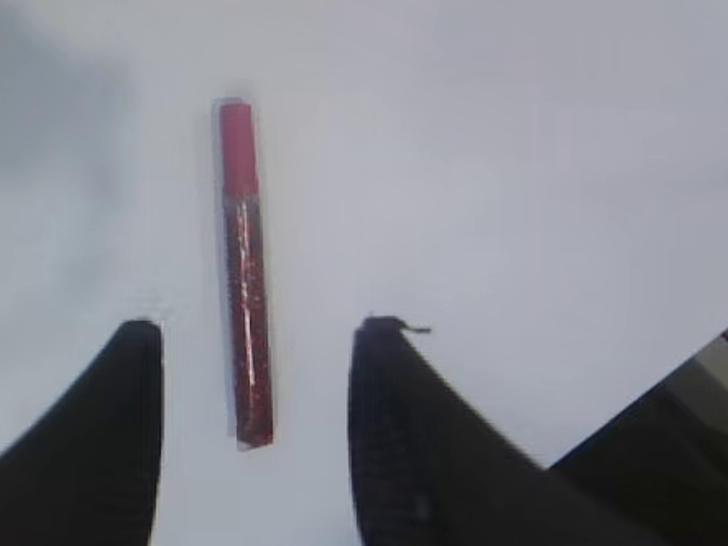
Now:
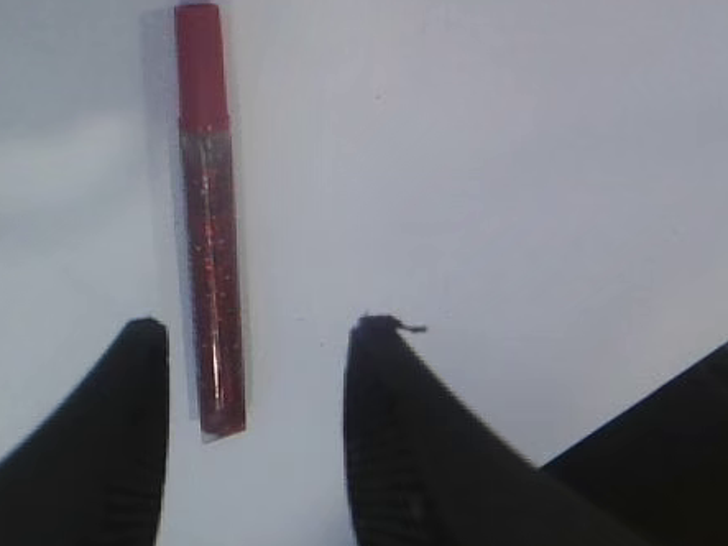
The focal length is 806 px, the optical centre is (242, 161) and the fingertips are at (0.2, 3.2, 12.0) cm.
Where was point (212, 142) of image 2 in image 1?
[246, 203]
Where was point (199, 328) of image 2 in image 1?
[235, 349]
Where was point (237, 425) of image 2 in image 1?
[267, 434]
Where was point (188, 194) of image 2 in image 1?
[228, 244]
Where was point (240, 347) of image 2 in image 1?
[268, 366]
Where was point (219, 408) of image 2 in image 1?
[252, 419]
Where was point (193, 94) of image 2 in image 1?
[230, 168]
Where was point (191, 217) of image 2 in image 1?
[230, 261]
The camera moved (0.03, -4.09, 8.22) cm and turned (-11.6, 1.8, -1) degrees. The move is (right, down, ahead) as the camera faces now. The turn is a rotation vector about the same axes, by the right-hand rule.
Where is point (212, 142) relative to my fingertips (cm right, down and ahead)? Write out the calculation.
Match in image 1: (246, 203)
Lens distortion: small
With the camera's turn undone = (246, 203) rotated by (11.6, -1.8, 1) degrees = (221, 39)
Disparity in y = 39 − 142 = -103 px
Pixels from centre = 39 − 161 = -122 px
Depth = (focal length × move down − pixels from centre × move ahead) / disparity = (806 × (-4.09) − (-122) × 8.22) / (-103) = (-3296.54 − (-1002.84)) / (-103) = -2293.7 / (-103) = 22.3 cm
Right of the camera = (x − centre x) × depth / focal length = (212 − 242) × 22.3 / 806 = -0.8 cm
Down from the camera = (y − centre y) × depth / focal length = (142 − 161) × 22.3 / 806 = -0.5 cm
From the fingertips = (right, down, depth) − fingertips = (-0.8, -0.5, 22.3) − (0.2, 3.2, 12.0) = (-1.0, -3.7, 10.3) cm
Between the fingers? no
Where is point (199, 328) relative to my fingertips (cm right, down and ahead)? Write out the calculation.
Match in image 1: (235, 349)
Lens distortion: small
With the camera's turn undone = (235, 349) rotated by (11.6, -1.8, 1) degrees = (208, 182)
Disparity in y = 182 − 328 = -146 px
Pixels from centre = 182 − 161 = 21 px
Depth = (focal length × move down − pixels from centre × move ahead) / disparity = (806 × (-4.09) − 21 × 8.22) / (-146) = (-3296.54 − 172.62) / (-146) = -3469.16 / (-146) = 23.8 cm
Right of the camera = (x − centre x) × depth / focal length = (199 − 242) × 23.8 / 806 = -1.3 cm
Down from the camera = (y − centre y) × depth / focal length = (328 − 161) × 23.8 / 806 = 4.9 cm
From the fingertips = (right, down, depth) − fingertips = (-1.3, 4.9, 23.8) − (0.2, 3.2, 12.0) = (-1.5, 1.7, 11.8) cm
Between the fingers? no
